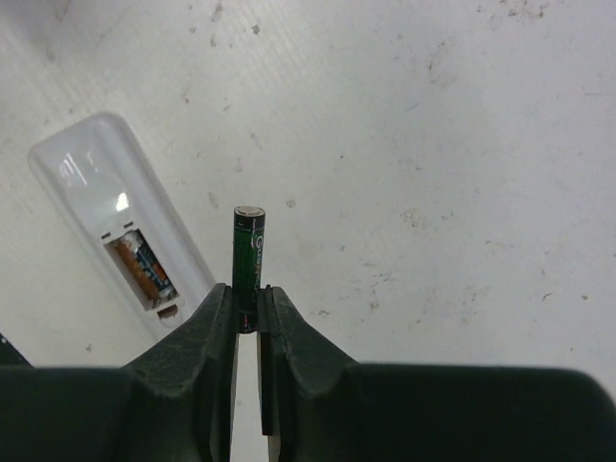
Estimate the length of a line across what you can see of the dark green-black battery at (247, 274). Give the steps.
Real size ≈ 4.1 cm
Edge pixels: (245, 333), (250, 206)
Size in the image = √((250 - 245)² + (333 - 206)²) = 127 px
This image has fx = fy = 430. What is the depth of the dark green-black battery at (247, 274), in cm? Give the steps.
Distance = focal length · real size / size in the image = 430 · 4.1 / 127 = 13.9 cm
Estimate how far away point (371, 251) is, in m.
0.268
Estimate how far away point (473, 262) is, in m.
0.278
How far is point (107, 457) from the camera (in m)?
0.033
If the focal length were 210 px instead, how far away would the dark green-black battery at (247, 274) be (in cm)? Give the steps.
Distance = focal length · real size / size in the image = 210 · 4.1 / 127 = 6.8 cm
